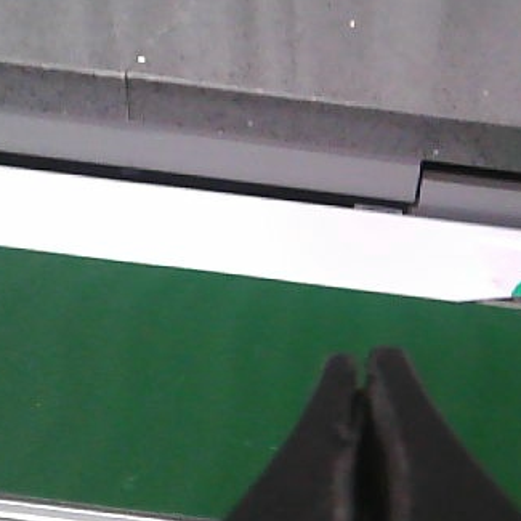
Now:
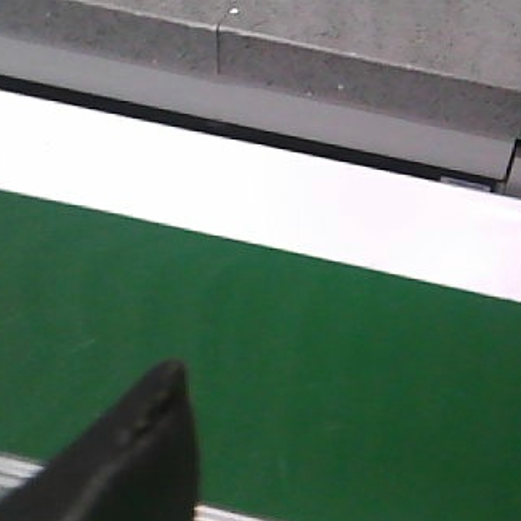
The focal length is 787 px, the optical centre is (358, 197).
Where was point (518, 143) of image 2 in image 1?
[424, 165]
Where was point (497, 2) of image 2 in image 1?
[395, 41]
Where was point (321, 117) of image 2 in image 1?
[234, 156]
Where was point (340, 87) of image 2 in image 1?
[250, 123]
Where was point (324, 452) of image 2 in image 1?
[247, 443]
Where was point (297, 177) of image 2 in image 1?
[214, 214]
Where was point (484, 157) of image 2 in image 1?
[394, 182]
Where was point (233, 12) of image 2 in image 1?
[140, 60]
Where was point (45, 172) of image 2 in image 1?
out of view
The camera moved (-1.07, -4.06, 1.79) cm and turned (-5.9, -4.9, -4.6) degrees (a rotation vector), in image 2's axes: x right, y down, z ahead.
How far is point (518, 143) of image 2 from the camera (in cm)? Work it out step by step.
Match in image 1: (424, 165)
Lens distortion: small
Without the rotation = (424, 165) rotated by (5.9, 4.9, 4.6) degrees = (499, 91)
Shift in y = 91 - 143 = -52 px
Pixels from centre = 91 - 197 = -106 px
Depth = (focal length · move down - pixels from centre · move ahead) / shift = (787 · (-4.06) - (-106) · 1.79) / (-52) = (-3195.22 - (-189.74)) / (-52) = -3005.48 / (-52) = 57.8 cm
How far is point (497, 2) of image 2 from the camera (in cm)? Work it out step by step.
Match in image 1: (395, 41)
Lens distortion: small
Without the rotation = (395, 41) rotated by (5.9, 4.9, 4.6) degrees = (481, -41)
Shift in y = -41 - 2 = -43 px
Pixels from centre = -41 - 197 = -238 px
Depth = (focal length · move down - pixels from centre · move ahead) / shift = (787 · (-4.06) - (-238) · 1.79) / (-43) = (-3195.22 - (-426.02)) / (-43) = -2769.2 / (-43) = 64.4 cm
